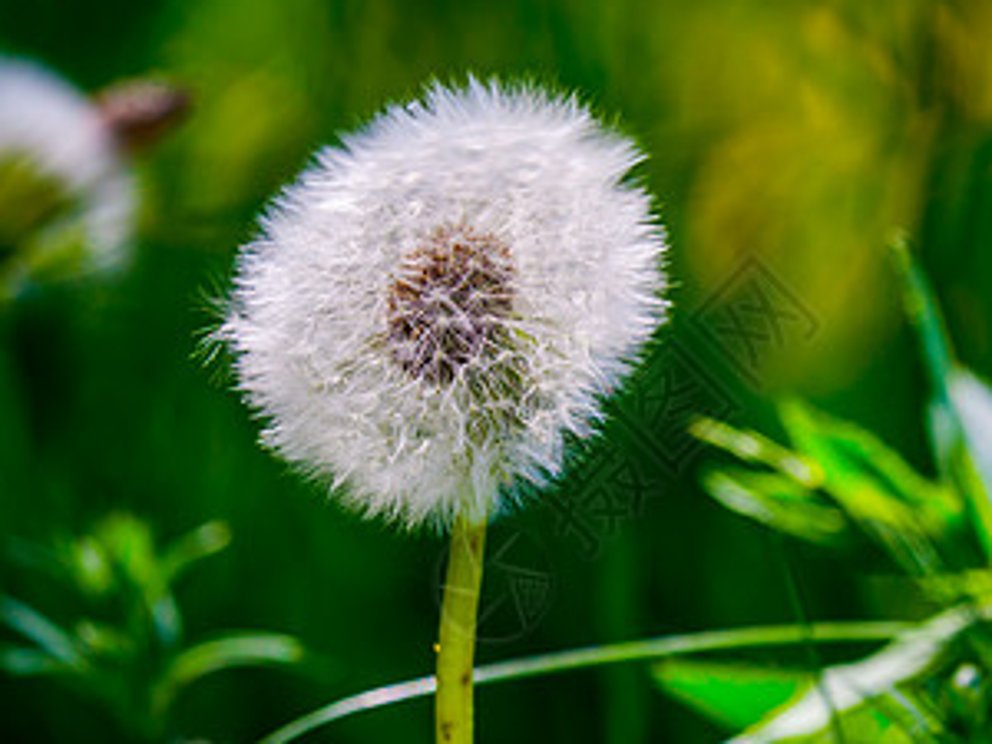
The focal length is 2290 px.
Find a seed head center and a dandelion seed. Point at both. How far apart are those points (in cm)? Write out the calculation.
Seed head center: pixel (451, 305), depth ≈ 21.4 cm
Dandelion seed: pixel (448, 302), depth ≈ 21.4 cm
Offset in the image plane ≈ 0.0 cm
Depth offset = 21.4 - 21.4 = 0.0 cm
Straight-line distance = sqrt(offset in the image plane^2 + depth offset^2) = sqrt(0.0^2 + 0.0^2) = 0.0 cm
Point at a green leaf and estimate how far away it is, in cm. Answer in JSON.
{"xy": [834, 696], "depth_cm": 26.2}
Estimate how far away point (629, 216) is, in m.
0.221
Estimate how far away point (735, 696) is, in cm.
28.8
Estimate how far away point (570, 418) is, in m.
0.212
